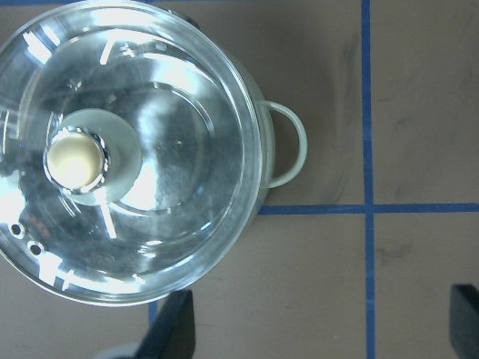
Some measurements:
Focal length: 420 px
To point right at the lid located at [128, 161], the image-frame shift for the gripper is up.
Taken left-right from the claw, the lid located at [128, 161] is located 125 millimetres to the left.
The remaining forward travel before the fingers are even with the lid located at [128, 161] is 141 millimetres.
